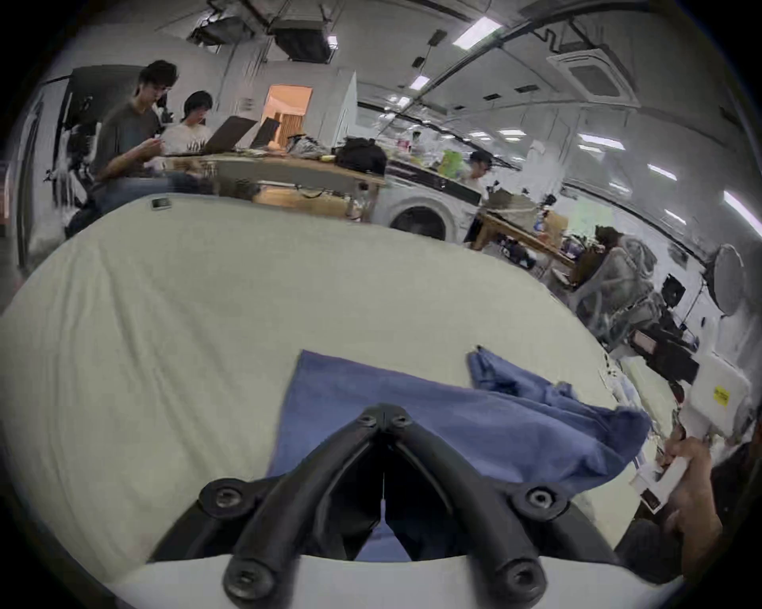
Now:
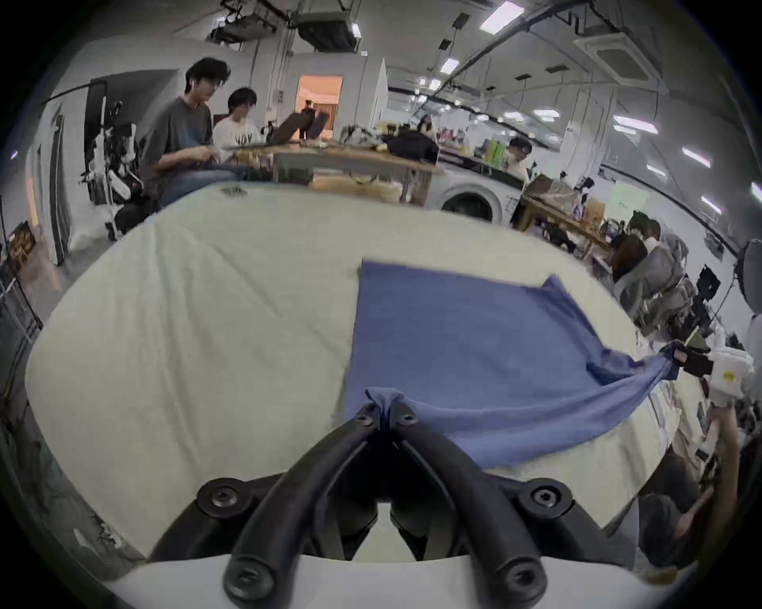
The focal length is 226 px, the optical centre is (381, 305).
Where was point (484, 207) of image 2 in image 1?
[438, 224]
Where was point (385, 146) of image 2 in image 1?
[331, 157]
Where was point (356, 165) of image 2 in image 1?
[298, 175]
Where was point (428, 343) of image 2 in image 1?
[307, 425]
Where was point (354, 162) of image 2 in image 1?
[294, 172]
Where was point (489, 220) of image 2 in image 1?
[441, 238]
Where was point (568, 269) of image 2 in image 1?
[528, 290]
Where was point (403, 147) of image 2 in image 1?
[349, 156]
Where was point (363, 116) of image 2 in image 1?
[328, 130]
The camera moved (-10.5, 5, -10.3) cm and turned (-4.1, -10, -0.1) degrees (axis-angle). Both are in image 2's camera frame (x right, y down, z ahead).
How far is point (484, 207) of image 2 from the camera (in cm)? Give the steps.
Same point in image 1: (438, 224)
Lens distortion: too large to triangulate
Estimated depth ≈ 123.1 cm
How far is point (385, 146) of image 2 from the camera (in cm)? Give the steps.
Same point in image 1: (331, 157)
Lens distortion: too large to triangulate
Estimated depth ≈ 104.6 cm
